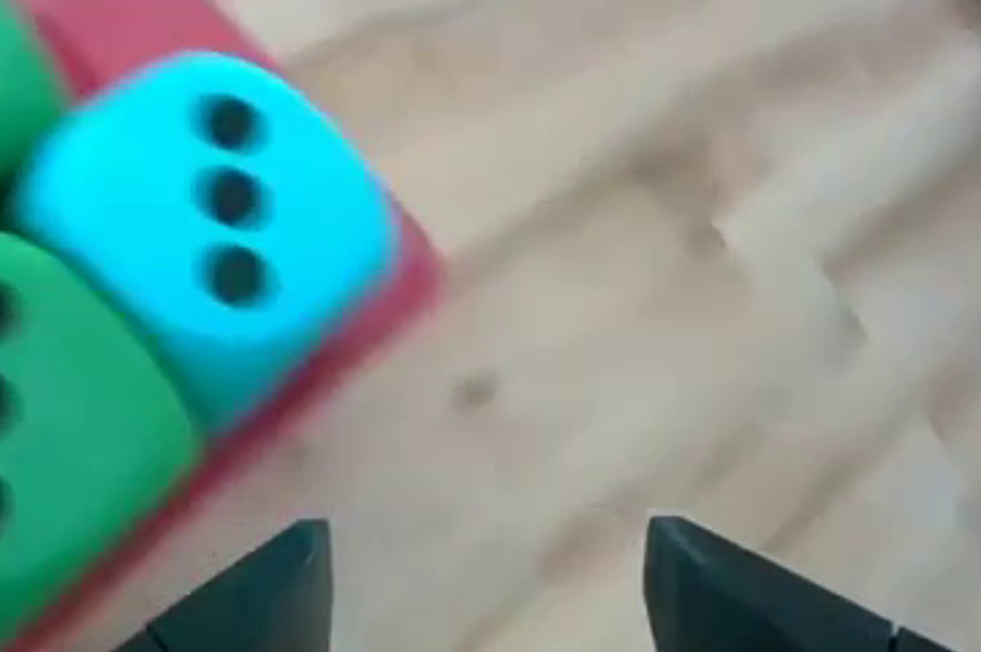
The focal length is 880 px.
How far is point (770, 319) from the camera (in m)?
0.398
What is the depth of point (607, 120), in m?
0.394
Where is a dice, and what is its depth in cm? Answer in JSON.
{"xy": [199, 194], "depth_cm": 22.0}
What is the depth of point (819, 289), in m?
0.417
